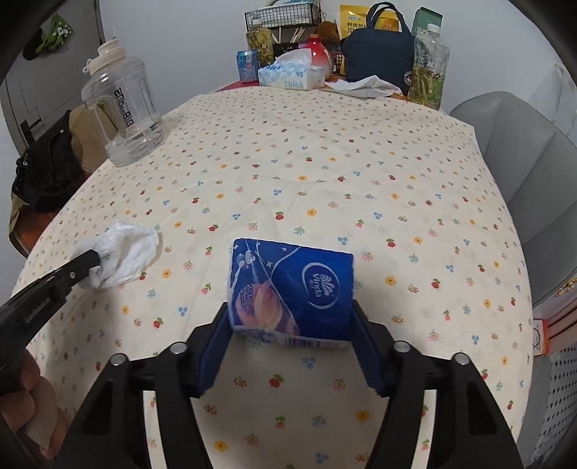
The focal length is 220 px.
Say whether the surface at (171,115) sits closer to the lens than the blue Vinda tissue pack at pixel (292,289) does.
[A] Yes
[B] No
B
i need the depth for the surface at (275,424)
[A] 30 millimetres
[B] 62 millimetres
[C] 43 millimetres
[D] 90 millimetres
D
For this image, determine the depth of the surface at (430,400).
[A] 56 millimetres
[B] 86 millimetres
B
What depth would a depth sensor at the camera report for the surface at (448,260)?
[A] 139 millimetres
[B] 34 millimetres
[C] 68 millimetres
A
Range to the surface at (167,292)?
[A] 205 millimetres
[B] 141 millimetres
B
